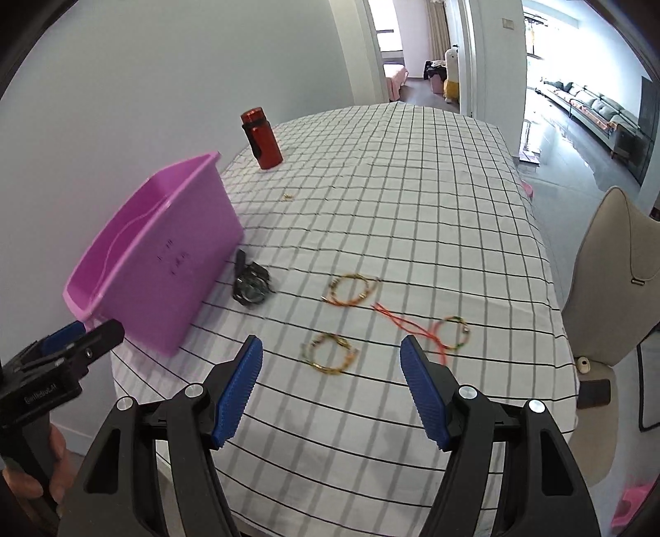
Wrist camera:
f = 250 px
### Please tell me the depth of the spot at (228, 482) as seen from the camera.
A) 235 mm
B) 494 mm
A) 235 mm

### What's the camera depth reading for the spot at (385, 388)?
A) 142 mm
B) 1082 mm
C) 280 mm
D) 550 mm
C) 280 mm

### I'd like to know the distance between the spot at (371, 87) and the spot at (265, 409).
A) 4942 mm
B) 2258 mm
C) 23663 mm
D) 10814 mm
B) 2258 mm

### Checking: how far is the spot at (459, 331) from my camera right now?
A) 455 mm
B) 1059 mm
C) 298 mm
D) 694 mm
C) 298 mm

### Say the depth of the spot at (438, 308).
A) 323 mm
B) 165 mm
A) 323 mm

